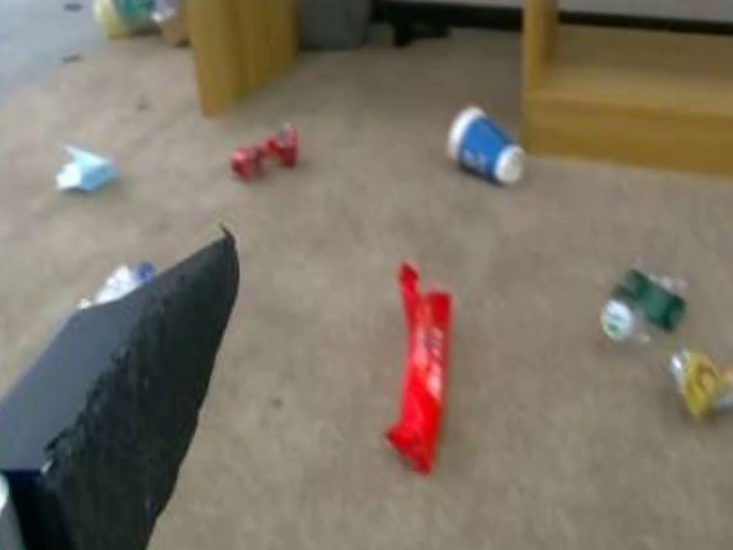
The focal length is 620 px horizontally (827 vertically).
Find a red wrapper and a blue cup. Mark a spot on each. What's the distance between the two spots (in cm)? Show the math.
Red wrapper: pixel (414, 434), depth: about 62.9 cm
Blue cup: pixel (483, 150), depth: about 103.6 cm
Offset in the image plane: about 28.5 cm
Depth offset = 103.6 - 62.9 = 40.7 cm
Total distance = sqrt(offset in the image plane^2 + depth offset^2) = sqrt(28.5^2 + 40.7^2) = 49.7 cm
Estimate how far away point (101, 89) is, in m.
1.454
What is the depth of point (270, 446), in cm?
65.5
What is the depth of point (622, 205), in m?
0.996
